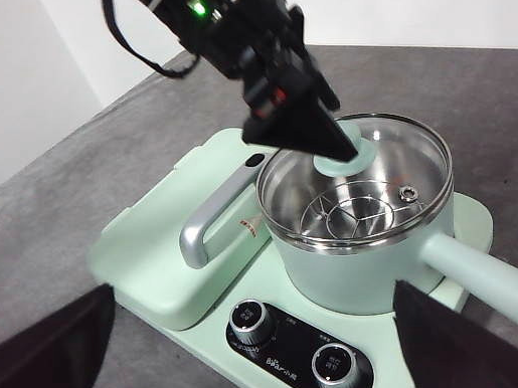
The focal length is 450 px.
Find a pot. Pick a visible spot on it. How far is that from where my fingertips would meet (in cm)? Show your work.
Where the fingertips would meet: pixel (257, 297), depth ≈ 12.3 cm
Pot: pixel (362, 224), depth ≈ 34.9 cm
Ahead = object depth - fingertip depth = 34.9 - 12.3 = 22.6 cm
Right of the fingertips ≈ 8.3 cm
Down from the fingertips ≈ -0.2 cm
Distance = √(ahead² + right² + down²) = √(22.6² + 8.3² + (-0.2)²) = 24.1 cm
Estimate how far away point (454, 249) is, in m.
0.320
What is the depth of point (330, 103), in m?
0.354
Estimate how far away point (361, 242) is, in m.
0.317
